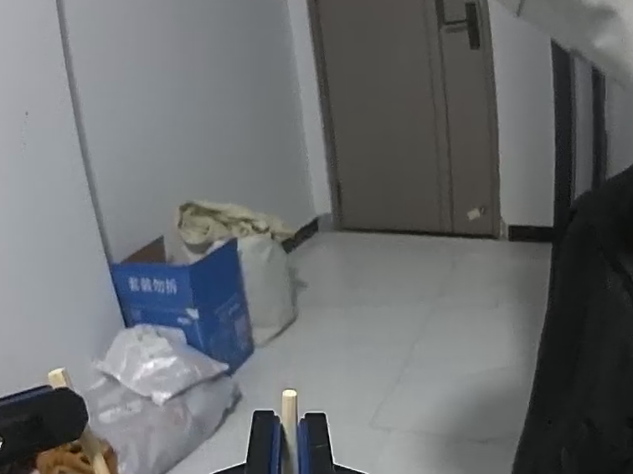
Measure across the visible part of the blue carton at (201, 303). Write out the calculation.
True size ≈ 35.3 cm
Edge pixels: (123, 318), (244, 296)
Size in pixels = √((244 − 123)² + (318 − 296)²) = 123 px
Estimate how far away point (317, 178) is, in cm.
253.3
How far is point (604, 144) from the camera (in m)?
1.05
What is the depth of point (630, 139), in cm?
79.3
